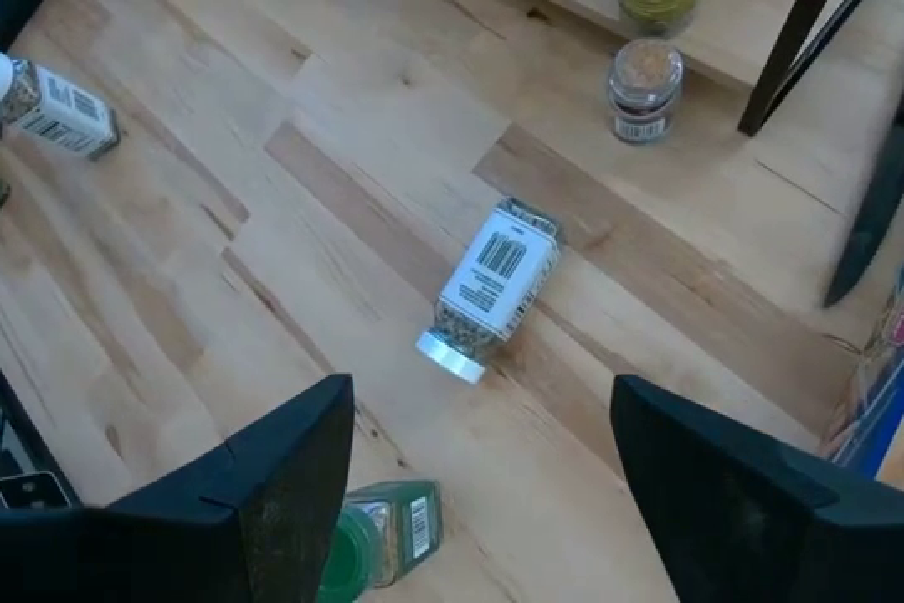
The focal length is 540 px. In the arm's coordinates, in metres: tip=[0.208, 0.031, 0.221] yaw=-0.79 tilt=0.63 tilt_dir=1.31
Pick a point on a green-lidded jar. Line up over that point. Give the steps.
Green-lidded jar: pixel (389, 526)
Going straight down, the gripper lands at: (587, 397)
Error right in the picture ≈ -0.091 m
Error up in the picture ≈ -0.065 m
Picture right, in the arm's axes = (cos(yaw), sin(yaw)) = (cos(-0.79), sin(-0.79)) = (0.704, -0.710)
Picture up, in the arm's axes = (-sin(yaw), cos(yaw)) = (0.710, 0.704)
Move = error right × picture right + error up × picture up = -0.091 × (0.704, -0.710) + (-0.065) × (0.710, 0.704) = (-0.110, 0.019) m
Target = tip + move = (0.208, 0.031) + (-0.110, 0.019) = (0.098, 0.050) m
Length of the move = √((-0.110)² + 0.019²) = 0.112 m
Lined up before moving (within 0.02 m)? 0.112 ≥ 0.02, so no
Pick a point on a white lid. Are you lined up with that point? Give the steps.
White lid: pixel (461, 365)
Going straight down, the gripper lands at: (587, 397)
Error right in the picture ≈ -0.067 m
Error up in the picture ≈ 0.018 m
Picture right, in the arm's axes = (cos(yaw), sin(yaw)) = (cos(-0.79), sin(-0.79)) = (0.704, -0.710)
Picture up, in the arm's axes = (-sin(yaw), cos(yaw)) = (0.710, 0.704)
Move = error right × picture right + error up × picture up = -0.067 × (0.704, -0.710) + 0.018 × (0.710, 0.704) = (-0.034, 0.060) m
Target = tip + move = (0.208, 0.031) + (-0.034, 0.060) = (0.174, 0.091) m
Length of the move = √((-0.034)² + 0.060²) = 0.069 m
Lined up (within 0.02 m)? 0.069 ≥ 0.02, so no
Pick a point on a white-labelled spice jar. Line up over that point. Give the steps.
White-labelled spice jar: pixel (647, 74)
Going straight down, the gripper lands at: (587, 397)
Error right in the picture ≈ 0.043 m
Error up in the picture ≈ 0.171 m
Picture right, in the arm's axes = (cos(yaw), sin(yaw)) = (cos(-0.79), sin(-0.79)) = (0.704, -0.710)
Picture up, in the arm's axes = (-sin(yaw), cos(yaw)) = (0.710, 0.704)
Move = error right × picture right + error up × picture up = 0.043 × (0.704, -0.710) + 0.171 × (0.710, 0.704) = (0.152, 0.090) m
Target = tip + move = (0.208, 0.031) + (0.152, 0.090) = (0.360, 0.121) m
Length of the move = √(0.152² + 0.090²) = 0.177 m
Lined up before moving (within 0.02 m)? 0.177 ≥ 0.02, so no
